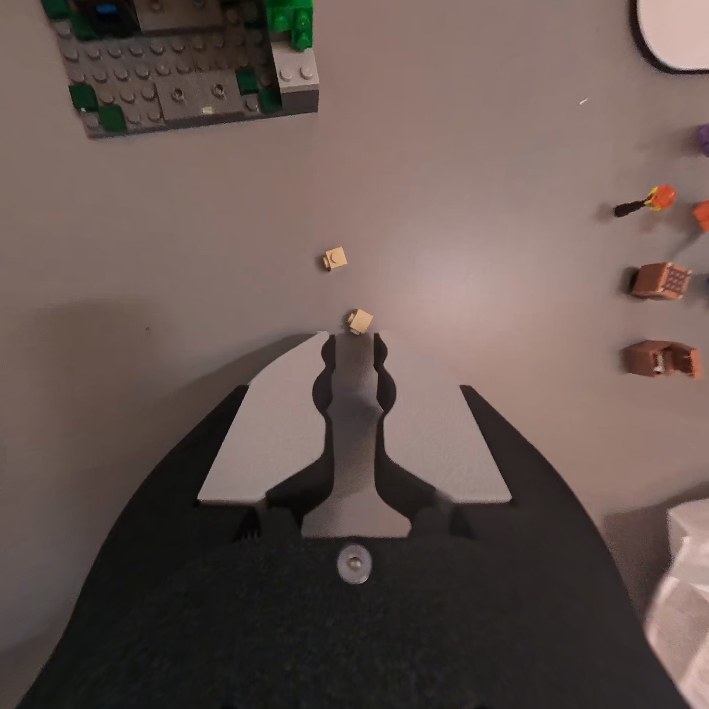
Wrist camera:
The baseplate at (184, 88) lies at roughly 0.12 metres from the camera.
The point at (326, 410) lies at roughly 0.15 metres from the camera.
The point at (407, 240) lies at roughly 0.15 metres from the camera.
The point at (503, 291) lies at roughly 0.16 metres from the camera.
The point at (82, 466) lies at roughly 0.14 metres from the camera.
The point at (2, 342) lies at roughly 0.13 metres from the camera.
